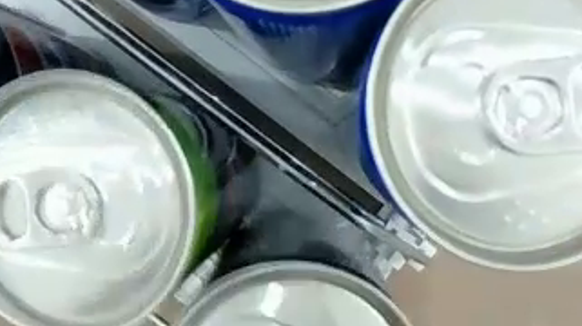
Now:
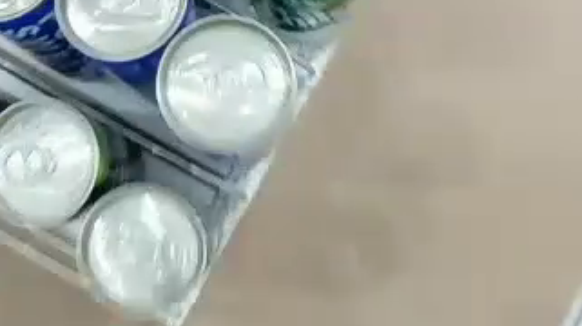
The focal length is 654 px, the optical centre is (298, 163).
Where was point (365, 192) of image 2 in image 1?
hidden
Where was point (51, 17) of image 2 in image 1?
out of view
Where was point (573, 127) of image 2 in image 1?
out of view
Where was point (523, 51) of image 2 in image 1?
out of view
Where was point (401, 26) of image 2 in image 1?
out of view
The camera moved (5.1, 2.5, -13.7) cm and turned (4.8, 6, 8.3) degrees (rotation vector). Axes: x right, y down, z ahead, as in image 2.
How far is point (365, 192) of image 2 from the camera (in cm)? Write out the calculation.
Same point in image 1: hidden, so can't triangulate
Estimated depth: about 38.7 cm
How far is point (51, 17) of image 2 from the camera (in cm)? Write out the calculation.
Same point in image 1: out of view, so can't triangulate
Estimated depth: about 25.1 cm
